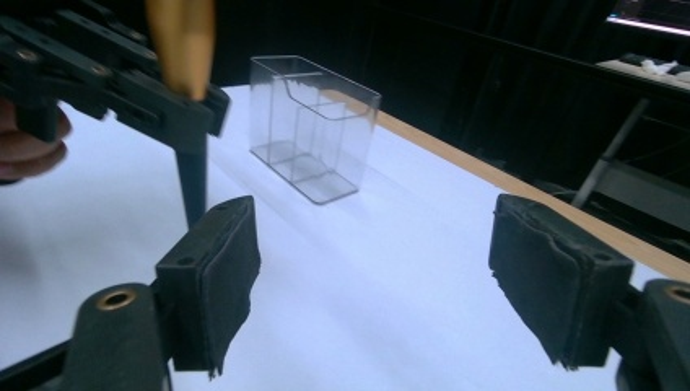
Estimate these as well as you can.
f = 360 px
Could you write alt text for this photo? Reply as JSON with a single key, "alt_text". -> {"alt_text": "View between two dark gripper jaws of a white table with a clear organizer on it, while a hand and another black mechanism appear at the left."}
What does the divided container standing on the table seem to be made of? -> It seems to be made of clear plastic.
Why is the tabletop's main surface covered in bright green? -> It isn't green; it's white.
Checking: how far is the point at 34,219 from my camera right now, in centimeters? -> The depth is 25.6 centimeters.
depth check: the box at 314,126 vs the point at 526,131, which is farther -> The point at 526,131 lies farther out.
